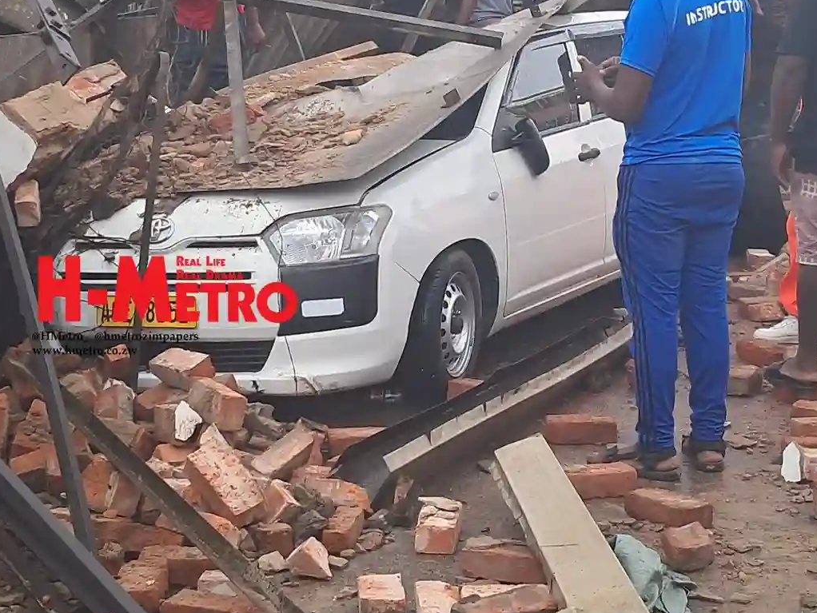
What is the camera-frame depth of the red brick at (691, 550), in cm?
412.9
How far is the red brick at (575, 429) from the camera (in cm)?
523.0
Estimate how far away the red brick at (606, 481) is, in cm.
464.5
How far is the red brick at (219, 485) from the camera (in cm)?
419.1
